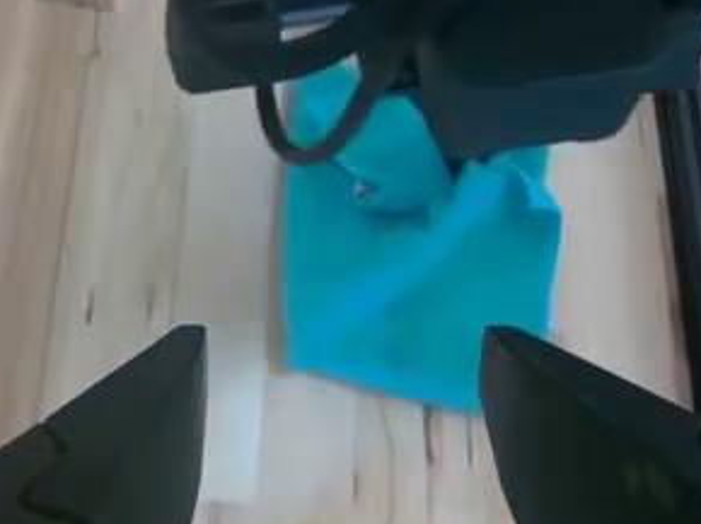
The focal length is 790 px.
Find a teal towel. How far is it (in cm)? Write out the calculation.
Pixel: (426, 274)
Endpoints: (284, 232), (557, 270)
Size in the image = √((557 - 284)² + (270 - 232)²) = 276 px
Physical size ≈ 14.2 cm
Depth = focal length × physical size / size in the image = 790 × 14.2 / 276 = 40.6 cm
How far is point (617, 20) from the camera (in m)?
0.162
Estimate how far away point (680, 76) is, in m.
0.170
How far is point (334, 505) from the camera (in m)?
0.347
